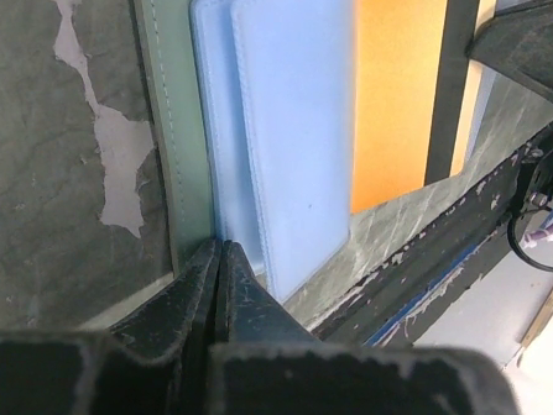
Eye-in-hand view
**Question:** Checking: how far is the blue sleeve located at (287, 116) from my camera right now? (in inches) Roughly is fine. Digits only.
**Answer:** 5

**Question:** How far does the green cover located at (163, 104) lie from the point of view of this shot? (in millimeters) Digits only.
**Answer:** 110

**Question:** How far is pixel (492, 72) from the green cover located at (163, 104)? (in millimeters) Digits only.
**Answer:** 136

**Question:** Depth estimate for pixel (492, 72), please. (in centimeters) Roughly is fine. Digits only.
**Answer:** 19

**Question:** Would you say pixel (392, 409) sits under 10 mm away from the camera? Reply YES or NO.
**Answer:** NO

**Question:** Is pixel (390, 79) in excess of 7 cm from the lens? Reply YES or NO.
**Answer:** YES

